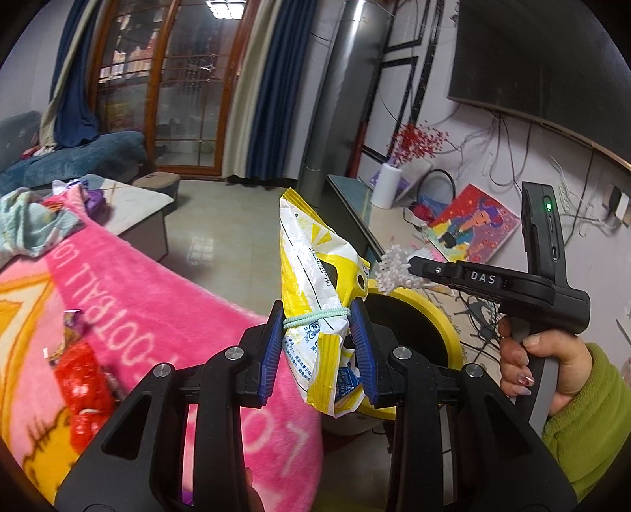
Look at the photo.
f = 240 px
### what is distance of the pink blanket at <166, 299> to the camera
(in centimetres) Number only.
25.6

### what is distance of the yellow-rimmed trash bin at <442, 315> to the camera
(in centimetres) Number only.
40.6

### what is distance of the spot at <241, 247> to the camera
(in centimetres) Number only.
132.9

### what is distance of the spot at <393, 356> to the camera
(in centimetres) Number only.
7.3

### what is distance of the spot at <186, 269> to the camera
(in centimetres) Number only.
107.0

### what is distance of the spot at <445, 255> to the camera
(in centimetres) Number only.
79.3

